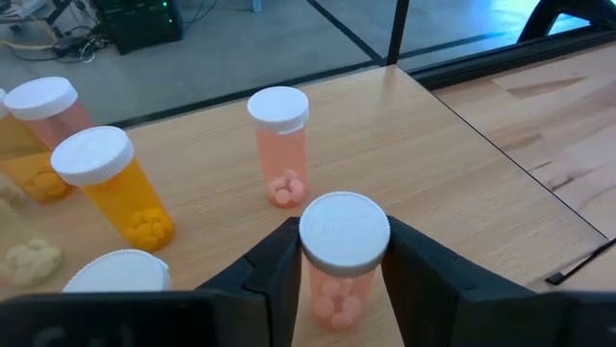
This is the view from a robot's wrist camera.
the spot at pixel <225, 32> distance to camera: 2.398m.
which farther the spot at pixel <246, 70> or the pink medicine bottle near <339, 265>: The spot at pixel <246, 70>.
